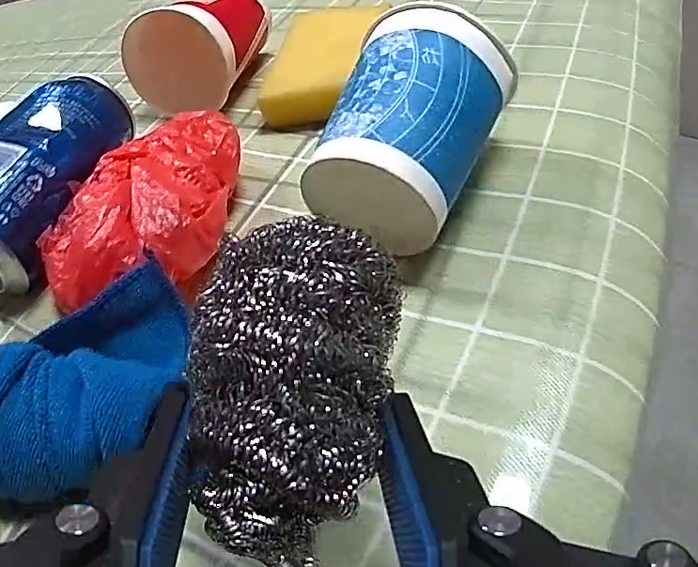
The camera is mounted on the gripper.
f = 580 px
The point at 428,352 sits 18.6cm from the camera.
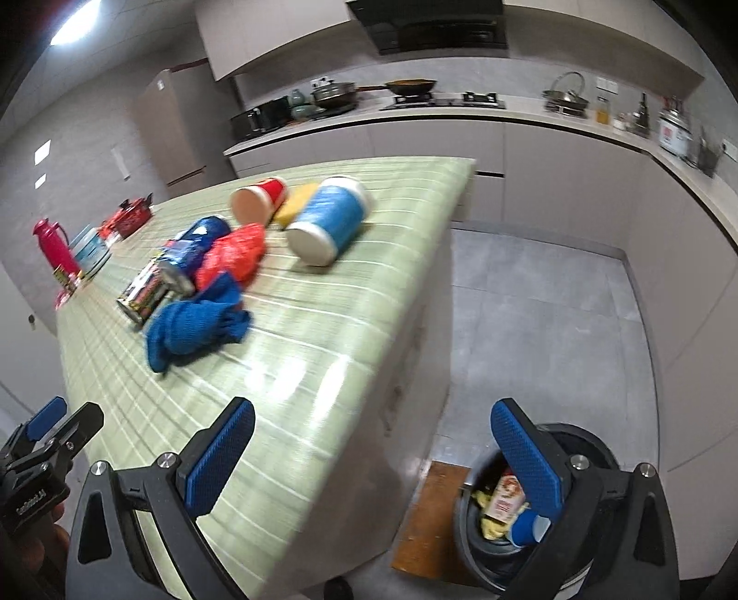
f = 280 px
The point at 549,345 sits 107.0cm from the camera.
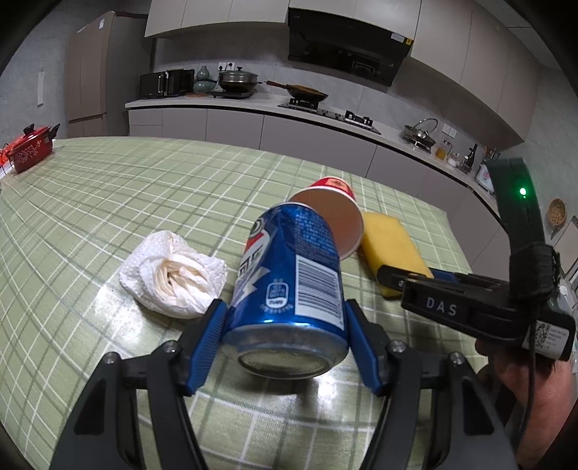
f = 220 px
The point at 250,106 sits 126.6cm from the camera.
